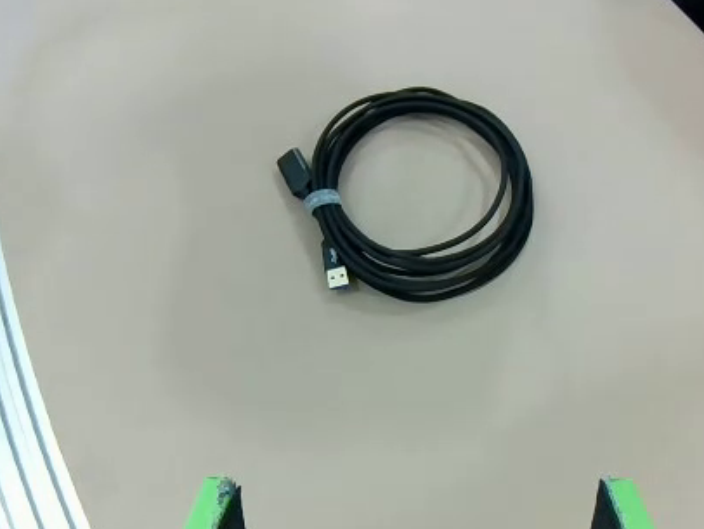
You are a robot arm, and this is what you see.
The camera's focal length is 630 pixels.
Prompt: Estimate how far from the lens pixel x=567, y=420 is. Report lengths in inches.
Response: 13.4in

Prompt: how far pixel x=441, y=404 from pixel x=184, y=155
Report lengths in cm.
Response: 24.5cm

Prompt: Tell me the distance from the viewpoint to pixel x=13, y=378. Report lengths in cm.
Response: 51.6cm

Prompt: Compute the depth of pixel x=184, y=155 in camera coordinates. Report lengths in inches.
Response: 16.9in

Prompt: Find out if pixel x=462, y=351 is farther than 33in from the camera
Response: No

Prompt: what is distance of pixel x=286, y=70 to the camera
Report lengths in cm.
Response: 45.8cm

